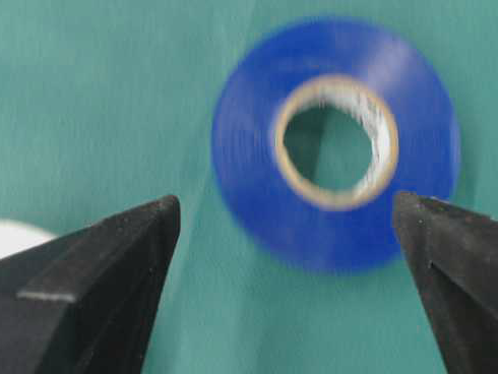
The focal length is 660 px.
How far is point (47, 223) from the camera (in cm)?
20.4
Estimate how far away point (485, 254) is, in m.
0.103
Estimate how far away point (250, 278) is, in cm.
20.7
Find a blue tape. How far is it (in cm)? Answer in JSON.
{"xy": [427, 147], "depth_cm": 19.8}
